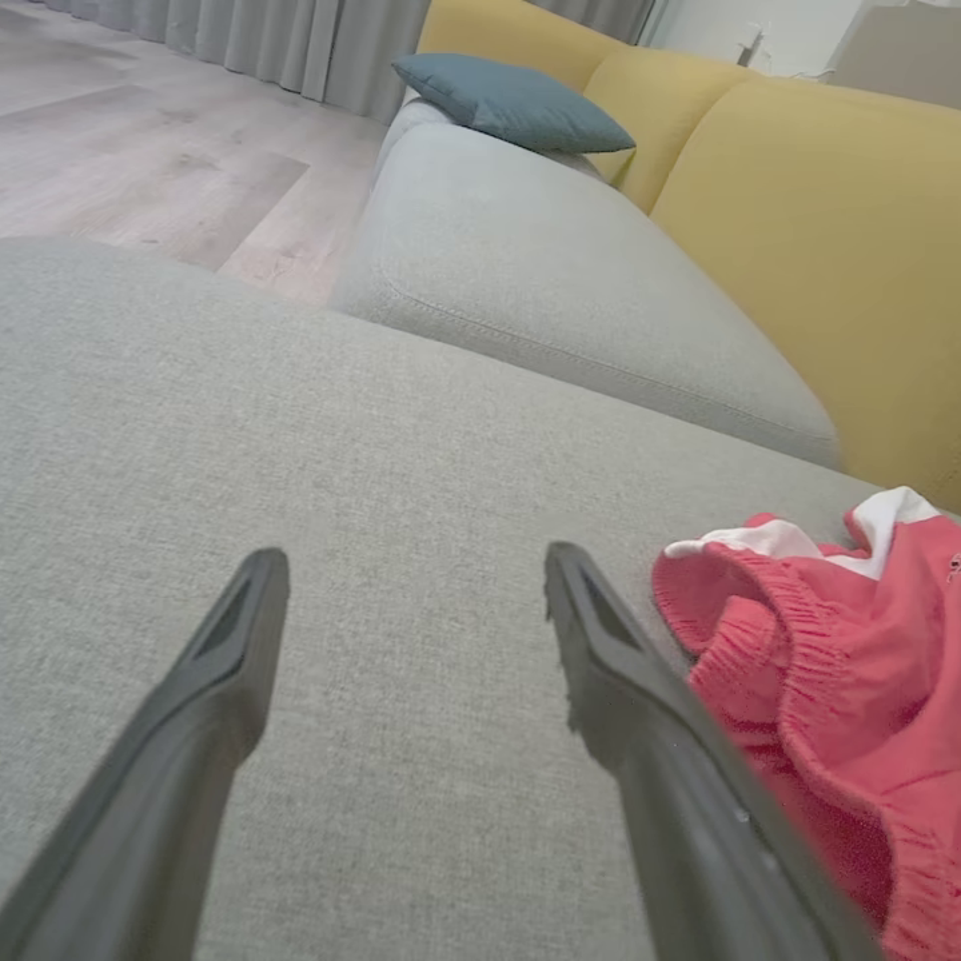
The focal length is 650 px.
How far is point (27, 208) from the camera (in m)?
1.249
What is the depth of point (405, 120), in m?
1.609
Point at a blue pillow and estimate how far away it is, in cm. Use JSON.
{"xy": [514, 100], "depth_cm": 150.0}
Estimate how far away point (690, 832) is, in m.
0.061
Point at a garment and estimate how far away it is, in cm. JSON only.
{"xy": [892, 722], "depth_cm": 20.1}
